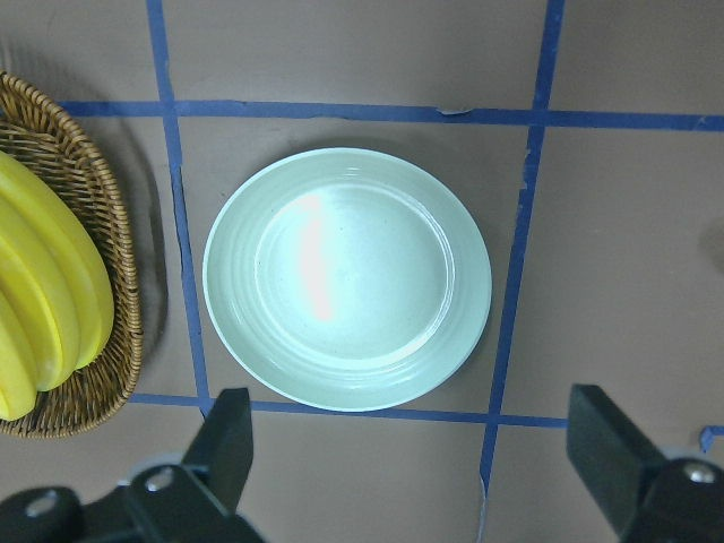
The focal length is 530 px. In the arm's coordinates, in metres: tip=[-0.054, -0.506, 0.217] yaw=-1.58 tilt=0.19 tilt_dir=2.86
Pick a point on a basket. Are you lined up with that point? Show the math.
Basket: at (39, 135)
Going straight down, the gripper lands at: (410, 209)
Offset right in the image ≈ -0.242 m
Offset up in the image ≈ 0.052 m
Image right, in the arm's axes = (cos(yaw), sin(yaw)) = (cos(-1.58), sin(-1.58)) = (-0.009, -1.000)
Image up, in the arm's axes = (-sin(yaw), cos(yaw)) = (1.000, -0.009)
Move = offset right × image right + offset up × image up = -0.242 × (-0.009, -1.000) + 0.052 × (1.000, -0.009) = (0.054, 0.242) m
Target = tip + move = (-0.054, -0.506) + (0.054, 0.242) = (0.000, -0.264) m
Distance to move = √(0.054² + 0.242²) = 0.248 m
Lined up (within 0.02 m)? 0.248 ≥ 0.02, so no
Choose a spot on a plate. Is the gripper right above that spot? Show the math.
Plate: at (347, 265)
Going straight down, the gripper lands at: (410, 209)
Offset right in the image ≈ -0.044 m
Offset up in the image ≈ -0.041 m
Image right, in the arm's axes = (cos(yaw), sin(yaw)) = (cos(-1.58), sin(-1.58)) = (-0.009, -1.000)
Image up, in the arm's axes = (-sin(yaw), cos(yaw)) = (1.000, -0.009)
Move = offset right × image right + offset up × image up = -0.044 × (-0.009, -1.000) + (-0.041) × (1.000, -0.009) = (-0.041, 0.044) m
Target = tip + move = (-0.054, -0.506) + (-0.041, 0.044) = (-0.095, -0.462) m
Distance to move = √((-0.041)² + 0.044²) = 0.060 m
Lined up (within 0.02 m)? 0.060 ≥ 0.02, so no
